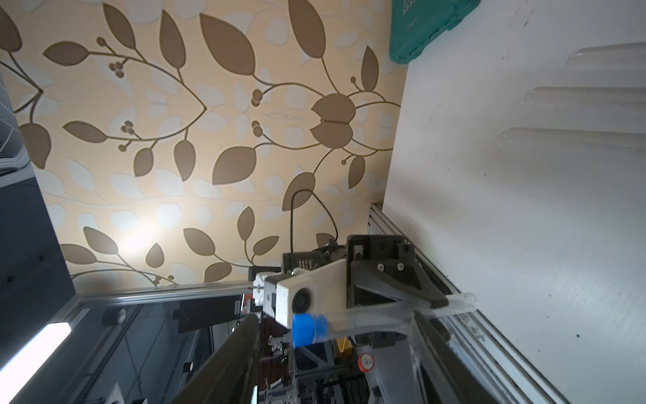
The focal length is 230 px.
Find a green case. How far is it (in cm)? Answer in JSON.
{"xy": [422, 19], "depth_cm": 47.2}
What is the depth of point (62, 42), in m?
0.51
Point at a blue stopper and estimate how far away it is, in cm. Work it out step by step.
Position in the image: (308, 326)
Endpoints: (291, 330), (327, 330)
Apparent span = 327 - 291 = 36 px
True span ~ 2.2 cm
Depth = focal length * true span / apparent span = 230 * 2.2 / 36 = 14.1 cm
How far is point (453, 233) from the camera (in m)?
0.45
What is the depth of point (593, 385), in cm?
25.8
